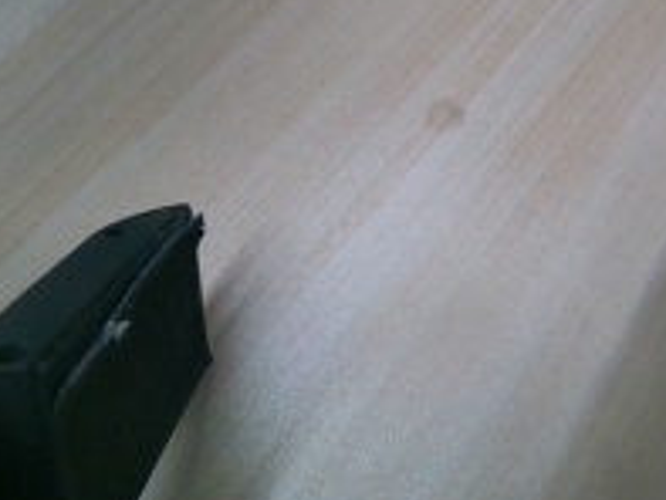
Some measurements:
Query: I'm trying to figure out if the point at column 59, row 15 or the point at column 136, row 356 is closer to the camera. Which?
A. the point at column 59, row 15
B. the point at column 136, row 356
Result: B. the point at column 136, row 356
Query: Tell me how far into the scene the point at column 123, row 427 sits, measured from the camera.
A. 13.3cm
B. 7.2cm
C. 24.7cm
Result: B. 7.2cm
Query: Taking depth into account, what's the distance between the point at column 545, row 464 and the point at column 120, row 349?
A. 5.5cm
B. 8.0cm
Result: A. 5.5cm
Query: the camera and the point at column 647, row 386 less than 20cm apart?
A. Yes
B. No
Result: A. Yes
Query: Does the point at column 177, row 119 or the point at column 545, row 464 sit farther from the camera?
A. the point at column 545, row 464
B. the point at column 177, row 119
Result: B. the point at column 177, row 119
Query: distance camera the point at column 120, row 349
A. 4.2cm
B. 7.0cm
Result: B. 7.0cm
